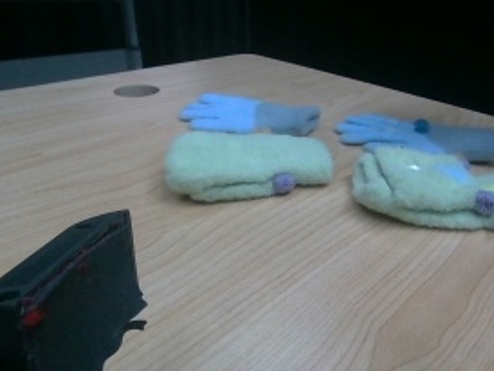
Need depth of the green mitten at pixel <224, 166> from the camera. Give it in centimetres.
The green mitten at pixel <224, 166> appears at a camera distance of 24.6 cm.
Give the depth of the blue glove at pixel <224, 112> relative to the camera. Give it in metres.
The distance between the lens and the blue glove at pixel <224, 112> is 0.366 m.
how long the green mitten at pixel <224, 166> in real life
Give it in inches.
In real life, the green mitten at pixel <224, 166> is about 4.3 in long.
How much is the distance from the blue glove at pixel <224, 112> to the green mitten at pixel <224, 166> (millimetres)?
Straight-line distance, the blue glove at pixel <224, 112> to the green mitten at pixel <224, 166>: 138 mm.
